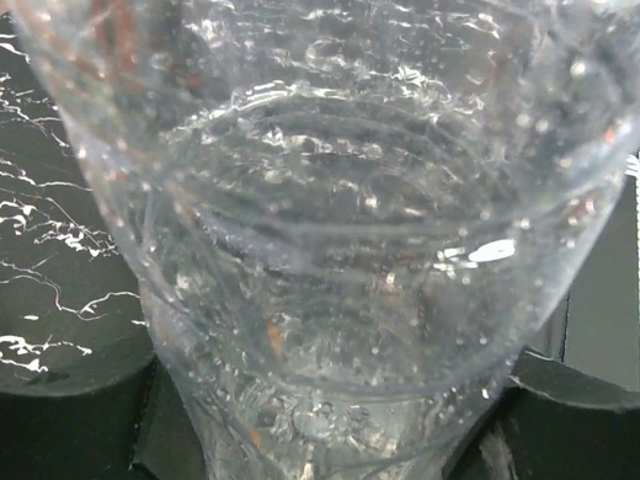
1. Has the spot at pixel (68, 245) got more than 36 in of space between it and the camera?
Nope.
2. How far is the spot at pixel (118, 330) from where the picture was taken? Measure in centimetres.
36.9 cm.
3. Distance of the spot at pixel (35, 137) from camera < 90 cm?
Yep.
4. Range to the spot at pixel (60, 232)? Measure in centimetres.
41.7 cm.
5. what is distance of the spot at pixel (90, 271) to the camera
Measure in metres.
0.397 m.
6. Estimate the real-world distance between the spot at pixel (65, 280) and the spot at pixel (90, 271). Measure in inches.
0.8 in.
